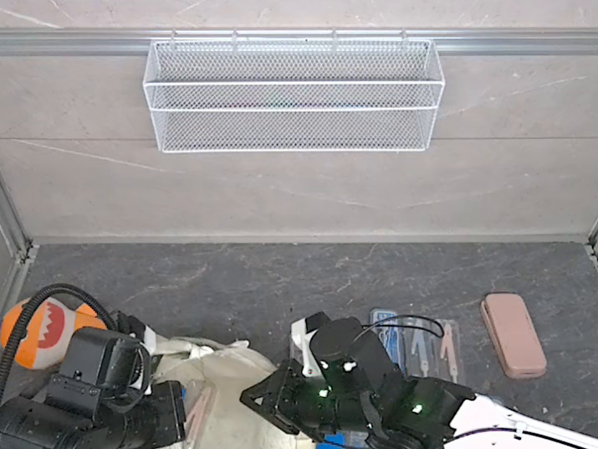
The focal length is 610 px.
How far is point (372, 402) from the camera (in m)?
0.594
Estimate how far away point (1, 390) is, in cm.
50.2
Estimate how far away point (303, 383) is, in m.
0.690
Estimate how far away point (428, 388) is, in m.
0.602
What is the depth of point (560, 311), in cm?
112.7
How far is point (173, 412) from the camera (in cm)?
64.4
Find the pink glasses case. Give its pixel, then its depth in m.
(521, 351), 1.044 m
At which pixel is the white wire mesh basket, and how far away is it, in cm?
(335, 86), 92.5 cm
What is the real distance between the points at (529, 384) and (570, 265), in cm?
31.5
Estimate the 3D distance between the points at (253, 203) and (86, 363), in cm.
70.5
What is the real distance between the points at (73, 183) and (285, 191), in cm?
40.9
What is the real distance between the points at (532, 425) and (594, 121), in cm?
75.2
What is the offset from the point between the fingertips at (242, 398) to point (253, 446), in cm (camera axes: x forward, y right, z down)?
12.4, 0.7, 9.1
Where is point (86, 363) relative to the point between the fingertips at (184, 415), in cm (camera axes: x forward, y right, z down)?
-20.6, -5.4, -8.8
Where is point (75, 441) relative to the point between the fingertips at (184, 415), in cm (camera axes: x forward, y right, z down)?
-25.6, -4.6, -3.1
